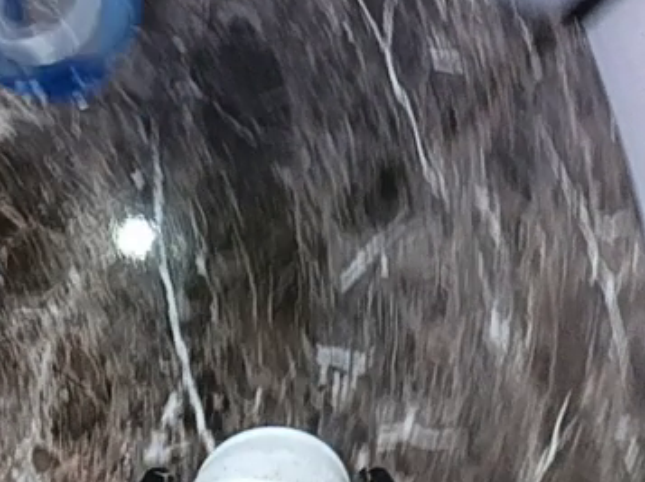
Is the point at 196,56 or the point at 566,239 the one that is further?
the point at 566,239

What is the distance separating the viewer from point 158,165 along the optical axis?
0.410 m

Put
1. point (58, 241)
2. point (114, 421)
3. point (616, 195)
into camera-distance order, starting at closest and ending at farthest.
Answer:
point (114, 421) < point (58, 241) < point (616, 195)

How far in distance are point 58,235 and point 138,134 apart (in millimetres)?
94

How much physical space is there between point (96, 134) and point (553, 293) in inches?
15.68

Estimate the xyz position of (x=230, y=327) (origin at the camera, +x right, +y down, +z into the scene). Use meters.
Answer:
(-0.058, 0.056, 0.390)

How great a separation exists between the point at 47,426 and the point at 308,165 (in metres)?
0.262

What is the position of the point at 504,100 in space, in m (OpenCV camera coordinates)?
(0.185, -0.138, 0.592)

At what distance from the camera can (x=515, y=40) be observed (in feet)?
2.111

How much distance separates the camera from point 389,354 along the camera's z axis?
1.419 ft

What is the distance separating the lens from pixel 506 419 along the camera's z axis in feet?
1.494

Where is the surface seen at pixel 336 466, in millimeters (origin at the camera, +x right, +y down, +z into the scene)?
(3, 37, 98)

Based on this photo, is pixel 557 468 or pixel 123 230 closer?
pixel 123 230

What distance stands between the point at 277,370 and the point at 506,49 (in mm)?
437

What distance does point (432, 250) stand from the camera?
0.483 meters

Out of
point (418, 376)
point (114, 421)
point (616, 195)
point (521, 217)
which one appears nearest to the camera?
point (114, 421)

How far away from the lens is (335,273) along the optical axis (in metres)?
0.437

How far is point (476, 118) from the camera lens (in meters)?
0.563

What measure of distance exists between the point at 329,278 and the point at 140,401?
157 mm

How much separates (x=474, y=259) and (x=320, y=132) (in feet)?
0.530

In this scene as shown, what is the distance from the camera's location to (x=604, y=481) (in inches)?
18.74

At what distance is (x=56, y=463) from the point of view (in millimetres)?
315
